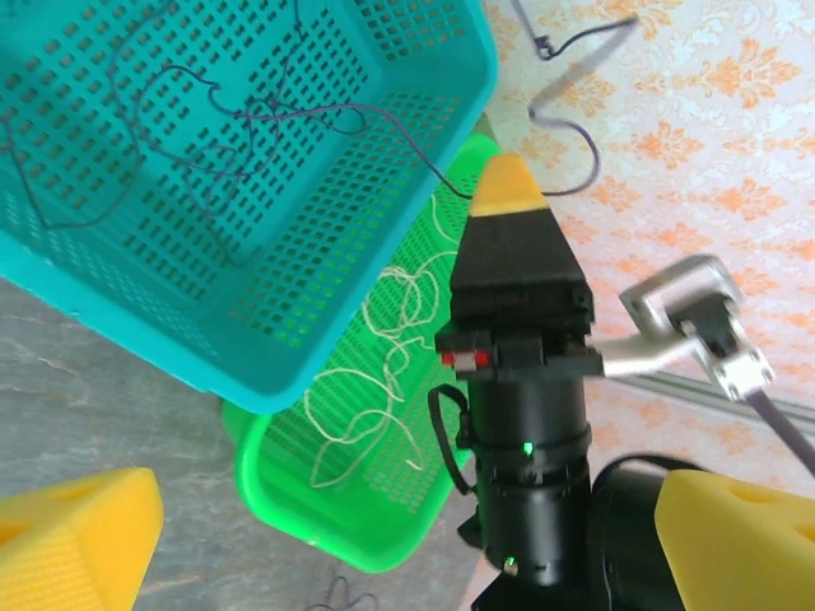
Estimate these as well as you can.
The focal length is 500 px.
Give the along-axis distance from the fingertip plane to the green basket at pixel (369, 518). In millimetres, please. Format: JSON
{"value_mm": 289}
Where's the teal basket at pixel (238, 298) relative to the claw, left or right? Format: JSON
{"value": "left"}
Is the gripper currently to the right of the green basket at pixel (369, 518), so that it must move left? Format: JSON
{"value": true}
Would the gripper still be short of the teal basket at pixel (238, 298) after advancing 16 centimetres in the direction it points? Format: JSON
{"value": true}
